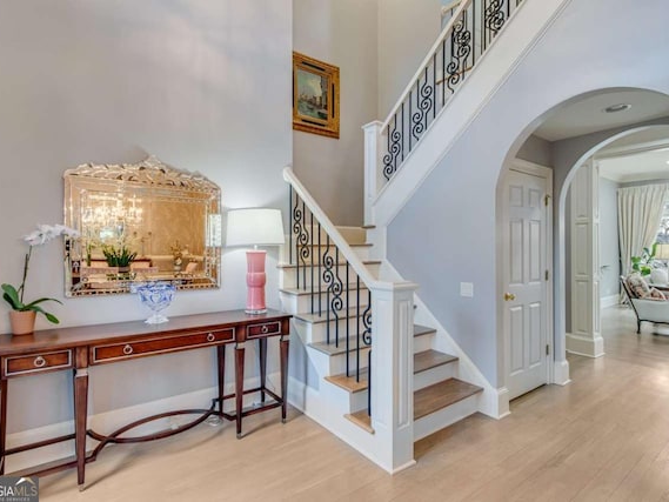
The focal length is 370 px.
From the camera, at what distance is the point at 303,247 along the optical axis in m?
3.62

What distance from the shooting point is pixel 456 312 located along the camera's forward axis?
3357 mm

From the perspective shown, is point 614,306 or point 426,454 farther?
point 614,306

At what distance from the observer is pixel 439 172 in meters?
3.44

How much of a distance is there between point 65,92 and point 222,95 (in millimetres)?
1141

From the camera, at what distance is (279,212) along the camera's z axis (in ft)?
10.4

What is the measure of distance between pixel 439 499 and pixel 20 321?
273 centimetres

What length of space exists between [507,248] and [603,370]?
2.23 meters

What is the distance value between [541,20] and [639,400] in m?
3.42

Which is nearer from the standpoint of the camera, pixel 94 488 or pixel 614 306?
pixel 94 488

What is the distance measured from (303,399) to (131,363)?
1.39m

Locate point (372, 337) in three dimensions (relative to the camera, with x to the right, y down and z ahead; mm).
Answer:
(251, 579, 2458)

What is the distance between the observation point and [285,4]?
3.65 metres

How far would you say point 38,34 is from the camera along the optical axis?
2.50 m

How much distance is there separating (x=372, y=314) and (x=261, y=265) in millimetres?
1124

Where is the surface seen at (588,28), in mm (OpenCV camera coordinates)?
(1767, -1546, 2546)

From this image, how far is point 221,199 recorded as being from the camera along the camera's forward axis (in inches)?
127

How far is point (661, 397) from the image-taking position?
343 cm

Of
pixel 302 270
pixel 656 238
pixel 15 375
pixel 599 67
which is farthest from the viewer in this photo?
pixel 656 238

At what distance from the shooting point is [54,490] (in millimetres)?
2202

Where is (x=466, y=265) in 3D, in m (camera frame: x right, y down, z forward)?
(1.16, 0.12, 3.25)

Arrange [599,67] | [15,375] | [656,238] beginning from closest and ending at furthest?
[15,375]
[599,67]
[656,238]

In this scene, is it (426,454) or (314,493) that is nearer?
(314,493)
